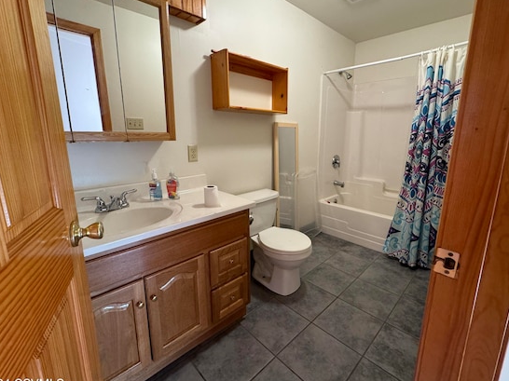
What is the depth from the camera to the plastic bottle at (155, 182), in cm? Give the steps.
Edges: (154, 169), (156, 200)
True size parallel to the image plane ≈ 18.9 cm
Size in pixels = √((156 - 154)² + (200 - 169)²) = 31 px
Focal length ≈ 240 px
Distance = focal length × true size / size in pixels = 240 × 18.9 / 31 = 146.3 cm
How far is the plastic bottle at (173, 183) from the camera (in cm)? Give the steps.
Edges: (172, 172), (172, 199)
True size parallel to the image plane ≈ 17.1 cm
Size in pixels = 199 - 172 = 27 px
Distance = focal length × true size / size in pixels = 240 × 17.1 / 27 = 152.0 cm
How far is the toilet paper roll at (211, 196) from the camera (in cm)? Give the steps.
Edges: (212, 185), (212, 207)
True size parallel to the image plane ≈ 12.4 cm
Size in pixels = 207 - 185 = 22 px
Distance = focal length × true size / size in pixels = 240 × 12.4 / 22 = 135.3 cm
